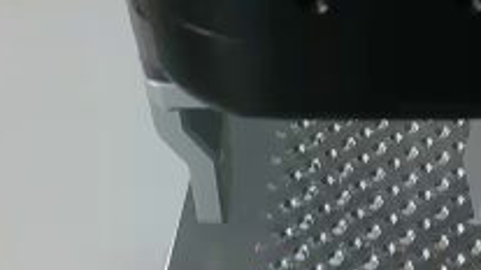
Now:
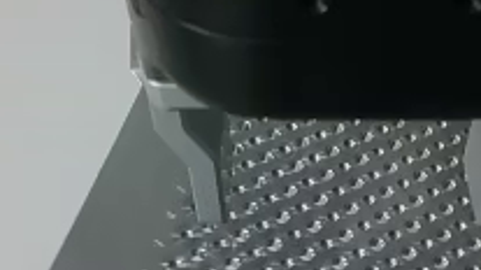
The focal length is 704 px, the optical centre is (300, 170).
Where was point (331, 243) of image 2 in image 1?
[429, 167]
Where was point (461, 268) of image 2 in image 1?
out of view
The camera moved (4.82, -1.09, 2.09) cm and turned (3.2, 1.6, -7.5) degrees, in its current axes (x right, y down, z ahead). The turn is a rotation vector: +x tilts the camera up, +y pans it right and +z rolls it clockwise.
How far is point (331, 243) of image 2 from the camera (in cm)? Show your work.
Match in image 1: (429, 167)
Lens distortion: small
Corrected for the turn = (429, 167) rotated by (-3.2, -1.6, 7.5) degrees = (406, 222)
Disparity in x = 406 - 331 = 75 px
Pixels from centre = 406 - 300 = 106 px
Depth = (focal length * move right - pixels from centre * move ahead) / disparity = (704 * 4.82 - 106 * 2.09) / 75 = (3393.28 - 221.54) / 75 = 3171.74 / 75 = 42.3 cm
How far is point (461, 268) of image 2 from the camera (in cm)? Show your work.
Match in image 1: out of view, so can't triangulate
Depth ~ 42.6 cm
